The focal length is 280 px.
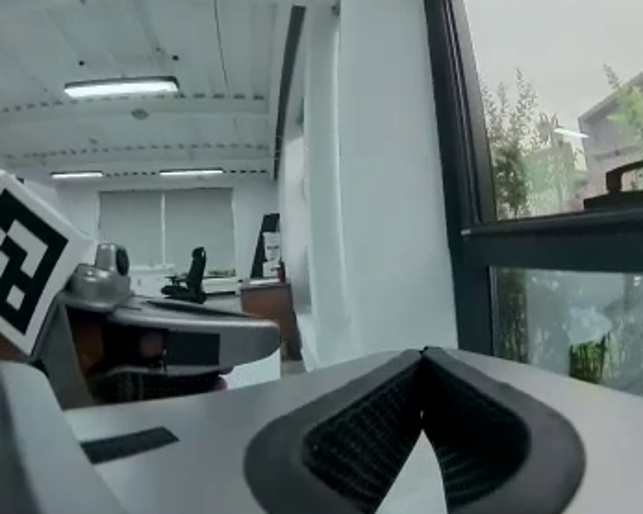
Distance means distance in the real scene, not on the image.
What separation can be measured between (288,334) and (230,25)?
2.884 metres

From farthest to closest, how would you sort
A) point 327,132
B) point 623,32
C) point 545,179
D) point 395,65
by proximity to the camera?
point 327,132
point 395,65
point 545,179
point 623,32

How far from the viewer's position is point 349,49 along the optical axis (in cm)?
60.4

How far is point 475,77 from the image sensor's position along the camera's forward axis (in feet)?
1.860

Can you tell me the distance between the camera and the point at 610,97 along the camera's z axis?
0.270 m

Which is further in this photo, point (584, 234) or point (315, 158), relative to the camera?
point (315, 158)

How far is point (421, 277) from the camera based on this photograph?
64.5 cm

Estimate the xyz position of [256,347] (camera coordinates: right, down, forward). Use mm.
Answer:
(-34, 46, 151)

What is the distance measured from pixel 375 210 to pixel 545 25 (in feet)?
1.929

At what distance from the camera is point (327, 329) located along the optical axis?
5.406ft

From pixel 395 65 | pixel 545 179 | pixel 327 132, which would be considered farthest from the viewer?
pixel 327 132

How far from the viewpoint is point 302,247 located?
3.437m

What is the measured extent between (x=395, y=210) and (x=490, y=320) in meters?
0.385

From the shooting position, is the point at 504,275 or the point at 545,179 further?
the point at 504,275

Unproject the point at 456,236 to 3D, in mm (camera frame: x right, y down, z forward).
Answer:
(329, -45, 641)

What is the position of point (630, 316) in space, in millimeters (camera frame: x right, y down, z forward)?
(572, 148, 332)

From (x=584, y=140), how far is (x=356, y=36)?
0.609 metres

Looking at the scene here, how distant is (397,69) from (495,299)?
0.666 meters

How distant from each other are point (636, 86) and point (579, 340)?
1.837 feet

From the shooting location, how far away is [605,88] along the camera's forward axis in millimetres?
275

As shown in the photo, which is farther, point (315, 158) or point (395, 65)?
point (315, 158)

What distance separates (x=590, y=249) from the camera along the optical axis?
33.6cm

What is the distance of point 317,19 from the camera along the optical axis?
156.3cm
